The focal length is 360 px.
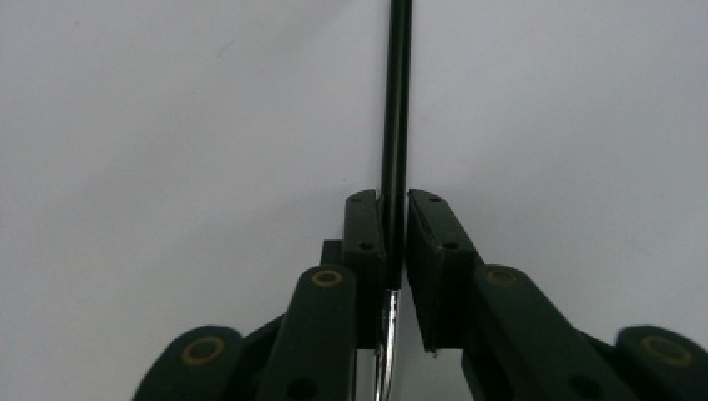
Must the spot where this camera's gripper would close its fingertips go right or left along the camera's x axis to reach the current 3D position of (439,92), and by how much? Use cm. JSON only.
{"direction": "right", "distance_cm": 1.8}

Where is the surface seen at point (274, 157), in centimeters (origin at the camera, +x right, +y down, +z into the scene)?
(-2.5, -1.3, 11.5)

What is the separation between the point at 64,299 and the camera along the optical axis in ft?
0.362

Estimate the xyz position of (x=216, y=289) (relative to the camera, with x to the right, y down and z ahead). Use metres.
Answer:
(-0.042, 0.027, 0.110)

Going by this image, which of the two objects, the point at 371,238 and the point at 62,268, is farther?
the point at 62,268

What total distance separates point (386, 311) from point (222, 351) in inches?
1.88

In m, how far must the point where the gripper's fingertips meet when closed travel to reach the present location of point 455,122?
0.039

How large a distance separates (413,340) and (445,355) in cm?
1.5

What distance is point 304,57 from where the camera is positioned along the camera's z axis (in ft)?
0.393

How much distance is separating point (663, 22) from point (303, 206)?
13.3cm

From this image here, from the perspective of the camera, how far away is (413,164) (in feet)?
0.373

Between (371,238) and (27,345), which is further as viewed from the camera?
(27,345)

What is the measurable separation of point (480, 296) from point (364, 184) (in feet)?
0.189

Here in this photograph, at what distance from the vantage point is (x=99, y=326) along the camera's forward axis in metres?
0.109

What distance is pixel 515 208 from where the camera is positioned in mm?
111

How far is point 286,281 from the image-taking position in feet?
0.360

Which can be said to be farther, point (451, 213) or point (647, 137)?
point (647, 137)

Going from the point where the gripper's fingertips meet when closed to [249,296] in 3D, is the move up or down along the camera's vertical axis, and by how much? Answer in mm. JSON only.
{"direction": "down", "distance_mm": 22}

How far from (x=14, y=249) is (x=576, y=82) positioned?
18.7 cm

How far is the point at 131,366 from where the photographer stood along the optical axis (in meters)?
0.107

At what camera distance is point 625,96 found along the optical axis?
0.116 meters

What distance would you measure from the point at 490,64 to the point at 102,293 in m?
0.142

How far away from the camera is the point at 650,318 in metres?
0.106

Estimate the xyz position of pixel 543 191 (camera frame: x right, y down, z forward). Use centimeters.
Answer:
(5.9, -0.3, 11.2)

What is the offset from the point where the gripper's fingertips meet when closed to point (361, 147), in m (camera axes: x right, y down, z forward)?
(-0.007, -0.024, 0.002)
